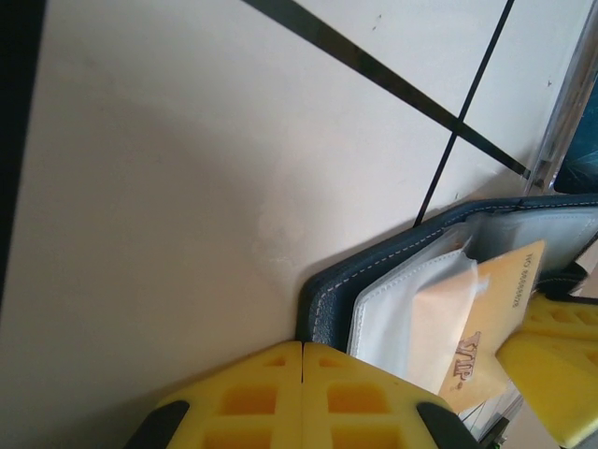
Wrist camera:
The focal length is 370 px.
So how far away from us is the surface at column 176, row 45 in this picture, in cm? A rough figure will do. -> Depth: 5 cm.
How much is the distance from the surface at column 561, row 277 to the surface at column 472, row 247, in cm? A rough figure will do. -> ~7 cm
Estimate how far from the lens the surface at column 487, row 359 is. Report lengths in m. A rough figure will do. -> 0.15 m, roughly.
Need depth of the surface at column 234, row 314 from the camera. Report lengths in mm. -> About 73 mm from the camera.
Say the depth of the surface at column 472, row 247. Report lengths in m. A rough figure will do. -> It's roughly 0.13 m from the lens.
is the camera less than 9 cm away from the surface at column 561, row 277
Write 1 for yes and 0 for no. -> 0
